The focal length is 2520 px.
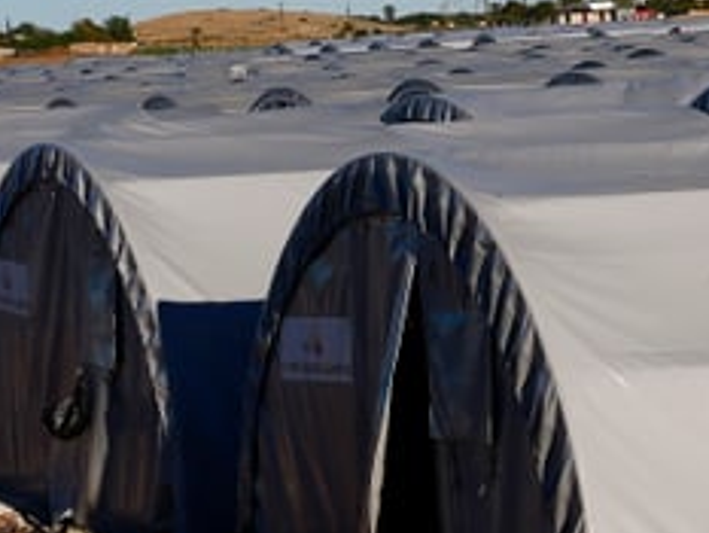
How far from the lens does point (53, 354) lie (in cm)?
1611

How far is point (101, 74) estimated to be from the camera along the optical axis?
172 feet

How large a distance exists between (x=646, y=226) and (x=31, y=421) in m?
5.73

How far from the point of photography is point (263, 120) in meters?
19.1

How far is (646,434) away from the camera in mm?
11116

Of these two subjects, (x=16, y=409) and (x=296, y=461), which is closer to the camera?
(x=296, y=461)

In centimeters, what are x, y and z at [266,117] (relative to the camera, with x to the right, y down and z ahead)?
(-67, -114, 1938)

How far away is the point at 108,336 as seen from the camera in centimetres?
1522

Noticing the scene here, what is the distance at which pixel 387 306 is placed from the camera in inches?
490

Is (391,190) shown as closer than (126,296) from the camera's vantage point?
Yes

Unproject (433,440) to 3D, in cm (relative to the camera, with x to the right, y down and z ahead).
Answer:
(38, 83, 1214)

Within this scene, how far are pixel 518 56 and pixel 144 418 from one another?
28433 mm

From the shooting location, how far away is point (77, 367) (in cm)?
1579

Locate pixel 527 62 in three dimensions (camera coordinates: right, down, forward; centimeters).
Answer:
(264, -311, 3841)

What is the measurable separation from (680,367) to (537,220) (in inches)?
40.6

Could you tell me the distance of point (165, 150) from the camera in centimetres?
1694

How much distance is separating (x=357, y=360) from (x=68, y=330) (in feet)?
11.7

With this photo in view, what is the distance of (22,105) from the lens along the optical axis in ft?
120

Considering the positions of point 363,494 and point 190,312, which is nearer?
point 363,494

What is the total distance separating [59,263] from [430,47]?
40402 mm

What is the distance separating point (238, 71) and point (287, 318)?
3072cm
